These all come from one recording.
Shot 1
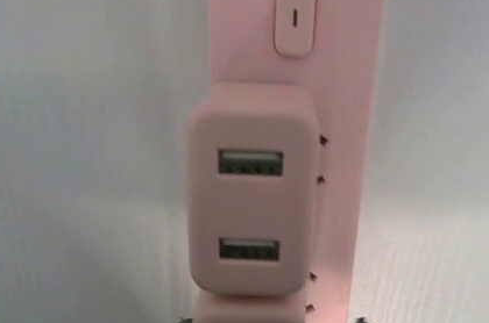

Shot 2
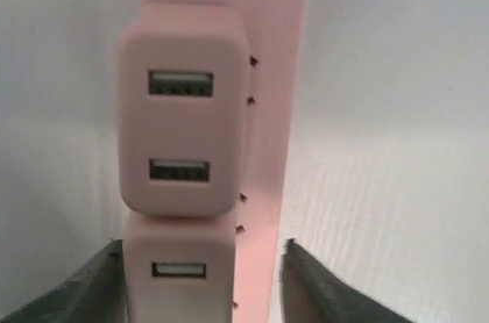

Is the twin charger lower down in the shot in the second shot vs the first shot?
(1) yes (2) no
(2)
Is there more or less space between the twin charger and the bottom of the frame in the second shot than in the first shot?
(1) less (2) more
(2)
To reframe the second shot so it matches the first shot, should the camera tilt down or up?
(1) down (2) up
(2)
